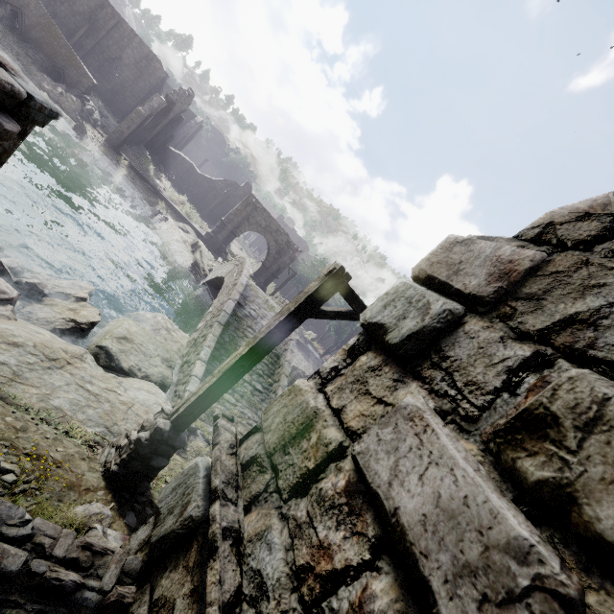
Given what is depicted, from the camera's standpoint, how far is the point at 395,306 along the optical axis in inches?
98.6

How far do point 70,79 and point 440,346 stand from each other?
33842 millimetres

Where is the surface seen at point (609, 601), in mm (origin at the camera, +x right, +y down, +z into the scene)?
(949, 922, 962)

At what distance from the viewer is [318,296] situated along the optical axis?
4.57 metres

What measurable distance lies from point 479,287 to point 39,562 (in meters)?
3.51

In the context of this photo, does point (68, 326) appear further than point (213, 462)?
Yes

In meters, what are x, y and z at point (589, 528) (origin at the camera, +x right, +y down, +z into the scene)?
(0.97, 0.76, 1.05)

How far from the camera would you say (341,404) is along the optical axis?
7.51 ft

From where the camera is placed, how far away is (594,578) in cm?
101

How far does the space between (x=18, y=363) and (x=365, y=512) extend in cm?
651

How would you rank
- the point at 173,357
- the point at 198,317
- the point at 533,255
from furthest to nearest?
the point at 198,317, the point at 173,357, the point at 533,255

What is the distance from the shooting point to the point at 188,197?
34.9 m

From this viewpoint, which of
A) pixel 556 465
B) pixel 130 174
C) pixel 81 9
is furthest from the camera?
pixel 81 9

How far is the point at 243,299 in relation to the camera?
48.2 feet

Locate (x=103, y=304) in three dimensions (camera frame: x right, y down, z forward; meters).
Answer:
(-7.60, -0.09, 11.44)

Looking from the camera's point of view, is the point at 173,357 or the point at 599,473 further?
the point at 173,357

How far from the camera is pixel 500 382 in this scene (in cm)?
164

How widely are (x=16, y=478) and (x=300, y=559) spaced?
11.5 feet

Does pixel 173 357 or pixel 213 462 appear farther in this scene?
pixel 173 357

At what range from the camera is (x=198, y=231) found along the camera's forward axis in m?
27.9

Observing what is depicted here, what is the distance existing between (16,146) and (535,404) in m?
5.24

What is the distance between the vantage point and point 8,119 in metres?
2.87

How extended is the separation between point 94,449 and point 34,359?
211 cm
